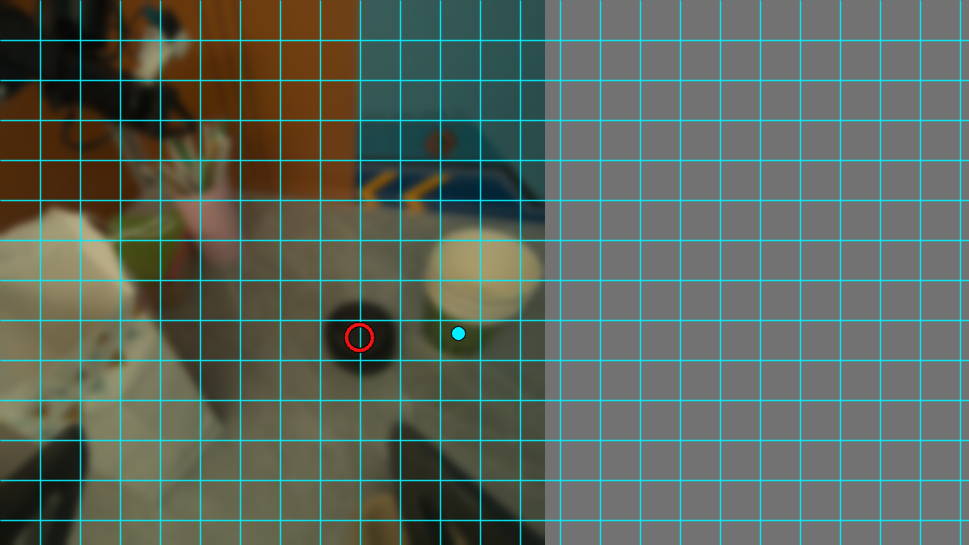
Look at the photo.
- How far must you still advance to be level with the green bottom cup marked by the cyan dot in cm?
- 20.4 cm.
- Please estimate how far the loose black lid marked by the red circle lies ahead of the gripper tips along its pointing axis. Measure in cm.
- 24.8 cm.
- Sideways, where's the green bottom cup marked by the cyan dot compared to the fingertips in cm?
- Right: 24.8 cm.
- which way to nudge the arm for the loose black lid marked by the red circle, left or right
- Right.
